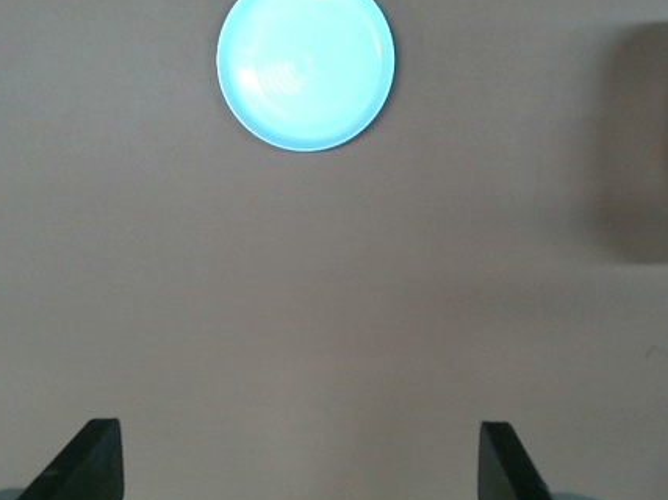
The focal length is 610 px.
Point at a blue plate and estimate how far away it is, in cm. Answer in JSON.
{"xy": [307, 55], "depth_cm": 63.7}
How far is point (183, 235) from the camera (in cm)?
68.5
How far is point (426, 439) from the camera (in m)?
0.71
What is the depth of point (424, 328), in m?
0.69
